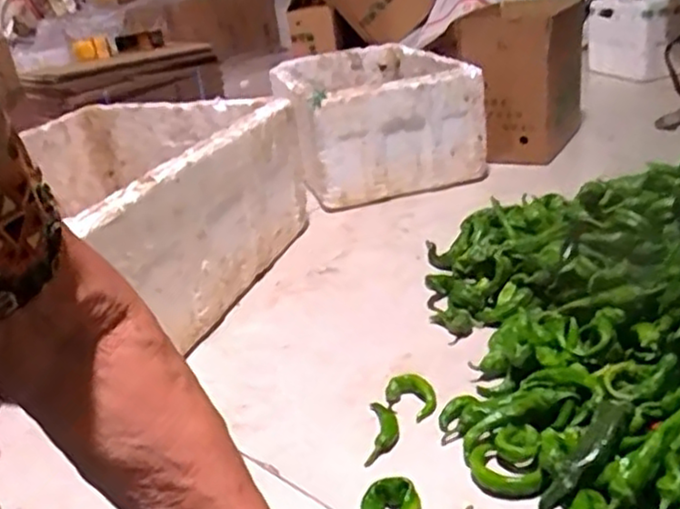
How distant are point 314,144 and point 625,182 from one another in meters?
0.62

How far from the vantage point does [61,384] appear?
1.166 ft

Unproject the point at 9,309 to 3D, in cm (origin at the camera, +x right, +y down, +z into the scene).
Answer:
(-15.0, 2.5, 31.2)

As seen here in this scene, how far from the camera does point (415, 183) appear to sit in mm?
1342

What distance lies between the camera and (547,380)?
702 millimetres

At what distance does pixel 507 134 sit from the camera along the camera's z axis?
56.04 inches

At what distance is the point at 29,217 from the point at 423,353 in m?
0.63

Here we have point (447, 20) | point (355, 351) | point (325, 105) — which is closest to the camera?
point (355, 351)

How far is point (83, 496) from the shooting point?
0.69 meters

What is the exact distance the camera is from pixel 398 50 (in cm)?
165.6

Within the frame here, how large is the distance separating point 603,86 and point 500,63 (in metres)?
0.79

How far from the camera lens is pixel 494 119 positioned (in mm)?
1434

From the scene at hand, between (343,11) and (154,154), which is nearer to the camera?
(154,154)

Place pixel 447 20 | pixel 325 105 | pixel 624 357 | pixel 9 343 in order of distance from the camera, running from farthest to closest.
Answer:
pixel 447 20
pixel 325 105
pixel 624 357
pixel 9 343

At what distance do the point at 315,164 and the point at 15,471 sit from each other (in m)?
0.74

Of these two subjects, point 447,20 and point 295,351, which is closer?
point 295,351

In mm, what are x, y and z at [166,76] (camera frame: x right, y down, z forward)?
(-532, -546, 2109)

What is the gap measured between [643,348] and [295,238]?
2.139ft

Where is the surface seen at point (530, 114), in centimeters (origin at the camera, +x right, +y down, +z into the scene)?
(37.9, -27.9, 136.6)

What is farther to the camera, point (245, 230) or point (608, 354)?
point (245, 230)

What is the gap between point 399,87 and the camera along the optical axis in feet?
4.20

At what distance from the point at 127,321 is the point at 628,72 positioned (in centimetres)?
190.7

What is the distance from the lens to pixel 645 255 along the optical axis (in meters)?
0.75
